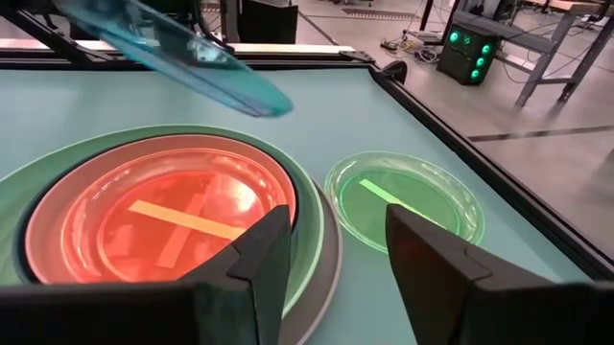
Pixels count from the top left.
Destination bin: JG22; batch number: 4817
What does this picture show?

A robot gripper's dark fingers are in front of a table holding a stack of colored plates and a separate small green plate.

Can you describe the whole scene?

A pale blue-green tabletop with a dark edge holds a stack of plates with a reddish one on top, and a clear green plate sits to the right. Two dark gripper fingers reach in from the bottom, and a blurry translucent bluish object hangs over the table at the upper left. Beyond the table is a gray floor with a black box showing green lights and some metal-framed furniture.

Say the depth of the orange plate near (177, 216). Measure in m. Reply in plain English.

From where the picture was taken, the orange plate near (177, 216) is about 0.25 m away.

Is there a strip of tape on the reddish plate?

Yes, there is a strip of tape on it.

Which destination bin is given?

Bin JG22

